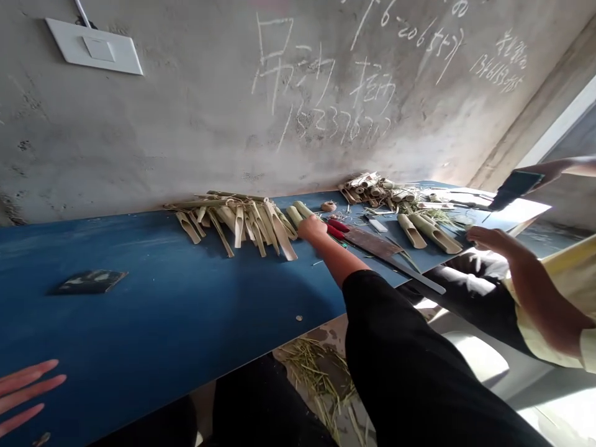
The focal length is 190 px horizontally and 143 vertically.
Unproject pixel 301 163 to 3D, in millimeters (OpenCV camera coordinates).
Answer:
(14, -319, 782)

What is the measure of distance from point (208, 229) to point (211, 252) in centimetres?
11.0

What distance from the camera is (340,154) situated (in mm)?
852

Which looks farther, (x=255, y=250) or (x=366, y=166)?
(x=366, y=166)

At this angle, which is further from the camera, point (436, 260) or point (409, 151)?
point (409, 151)

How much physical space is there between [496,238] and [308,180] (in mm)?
664

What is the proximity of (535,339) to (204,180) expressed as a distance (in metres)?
1.256

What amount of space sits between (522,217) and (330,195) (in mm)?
855

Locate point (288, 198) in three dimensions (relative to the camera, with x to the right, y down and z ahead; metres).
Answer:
(-0.038, -0.137, 0.809)

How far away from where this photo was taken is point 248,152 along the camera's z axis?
660 millimetres

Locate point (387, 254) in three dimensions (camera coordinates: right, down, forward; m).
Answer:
(0.218, 0.101, 0.472)

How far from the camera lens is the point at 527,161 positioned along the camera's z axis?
1.366 metres

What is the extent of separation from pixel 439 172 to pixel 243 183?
1441 mm

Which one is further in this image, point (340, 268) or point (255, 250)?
point (255, 250)

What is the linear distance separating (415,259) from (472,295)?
445mm

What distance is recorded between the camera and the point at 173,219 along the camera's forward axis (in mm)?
563

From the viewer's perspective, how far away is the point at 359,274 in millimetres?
280

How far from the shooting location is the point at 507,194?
0.535 meters

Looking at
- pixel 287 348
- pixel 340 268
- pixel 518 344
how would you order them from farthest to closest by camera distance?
pixel 287 348
pixel 518 344
pixel 340 268

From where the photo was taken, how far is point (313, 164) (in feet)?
2.676

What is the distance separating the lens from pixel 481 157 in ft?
5.024

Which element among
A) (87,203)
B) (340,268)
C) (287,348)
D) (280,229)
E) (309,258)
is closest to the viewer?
(340,268)

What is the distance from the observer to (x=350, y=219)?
2.117 feet
